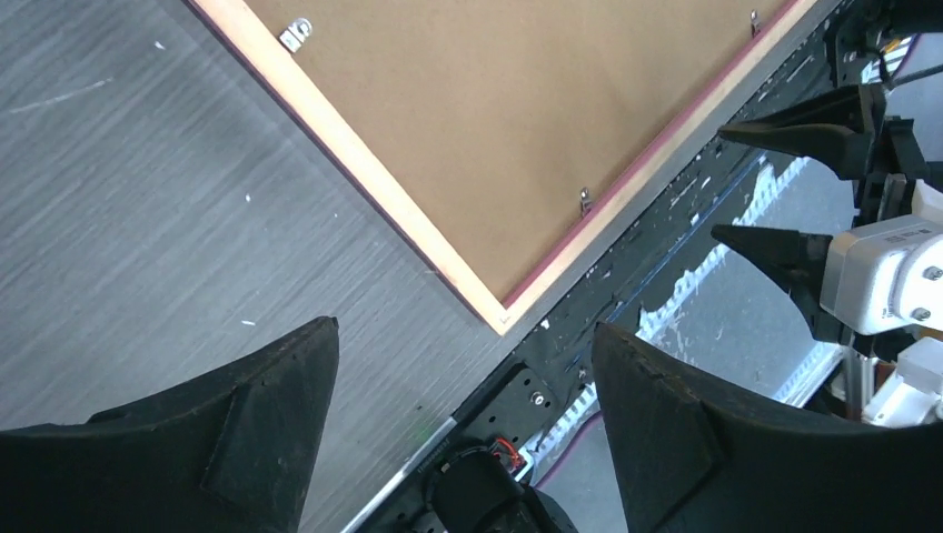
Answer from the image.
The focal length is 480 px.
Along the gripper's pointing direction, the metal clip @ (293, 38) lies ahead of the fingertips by 14.0cm.
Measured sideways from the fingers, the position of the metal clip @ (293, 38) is 7.9cm to the left.
